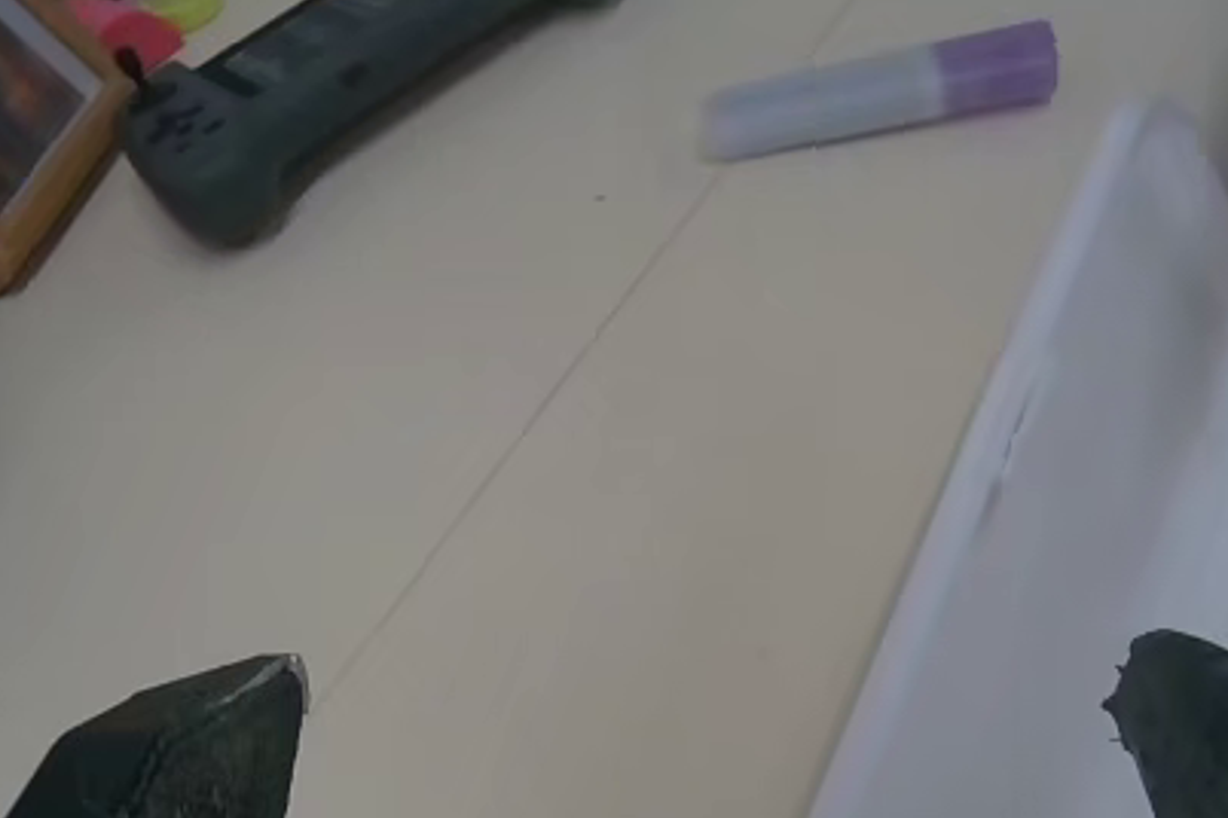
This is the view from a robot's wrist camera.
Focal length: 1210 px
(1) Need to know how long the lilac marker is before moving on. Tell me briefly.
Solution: 0.111 m, roughly.
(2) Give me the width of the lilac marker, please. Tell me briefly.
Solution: Somewhere near 0.026 m.
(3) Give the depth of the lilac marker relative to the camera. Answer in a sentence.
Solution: That's 0.379 m.
